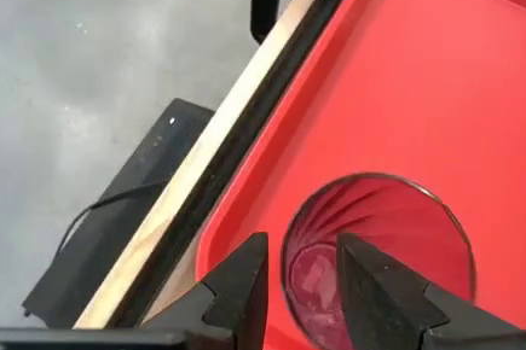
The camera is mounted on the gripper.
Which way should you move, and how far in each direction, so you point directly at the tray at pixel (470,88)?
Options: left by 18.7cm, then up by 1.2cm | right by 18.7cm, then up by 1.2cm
right by 18.7cm, then up by 1.2cm
